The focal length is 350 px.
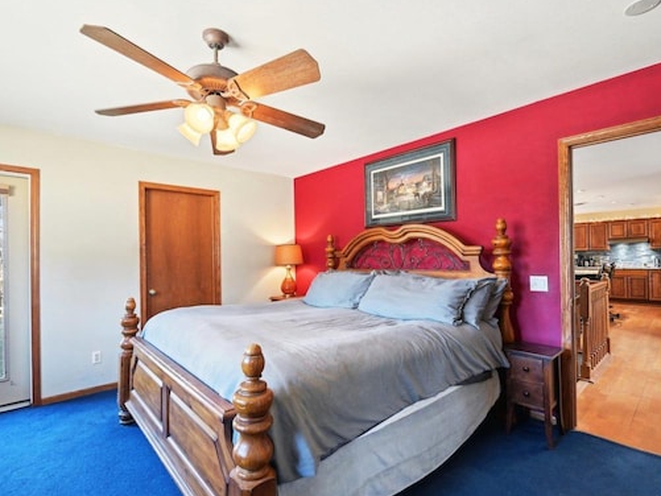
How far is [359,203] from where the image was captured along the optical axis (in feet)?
13.8

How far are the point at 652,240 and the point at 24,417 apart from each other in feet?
38.7

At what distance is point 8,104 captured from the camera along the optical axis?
8.38 ft

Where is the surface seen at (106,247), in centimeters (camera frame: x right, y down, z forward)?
(-225, -1, 343)

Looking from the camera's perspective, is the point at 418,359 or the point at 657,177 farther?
the point at 657,177

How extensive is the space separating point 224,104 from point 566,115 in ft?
7.93

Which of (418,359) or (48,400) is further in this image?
(48,400)

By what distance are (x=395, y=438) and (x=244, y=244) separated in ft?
10.5

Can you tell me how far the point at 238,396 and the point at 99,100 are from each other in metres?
2.47

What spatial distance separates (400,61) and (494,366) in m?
2.08

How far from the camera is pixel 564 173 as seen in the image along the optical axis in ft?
8.65

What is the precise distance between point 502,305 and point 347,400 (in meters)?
1.77

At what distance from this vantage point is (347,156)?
4.12 m

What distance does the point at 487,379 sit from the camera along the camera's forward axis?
2.48 metres

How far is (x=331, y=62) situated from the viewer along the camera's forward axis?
7.07 feet

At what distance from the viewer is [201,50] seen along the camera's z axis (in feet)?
6.48

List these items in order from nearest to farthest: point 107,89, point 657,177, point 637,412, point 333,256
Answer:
point 107,89
point 637,412
point 333,256
point 657,177

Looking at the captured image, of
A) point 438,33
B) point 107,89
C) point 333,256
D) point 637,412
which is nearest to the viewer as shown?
point 438,33

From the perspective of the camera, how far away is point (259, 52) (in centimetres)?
199

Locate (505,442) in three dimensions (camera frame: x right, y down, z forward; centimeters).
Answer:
(121, 135, 246)

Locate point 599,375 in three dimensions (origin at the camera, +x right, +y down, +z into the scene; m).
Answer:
(2.78, 1.32, 3.75)

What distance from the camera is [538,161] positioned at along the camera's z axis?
2.79m

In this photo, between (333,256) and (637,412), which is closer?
(637,412)
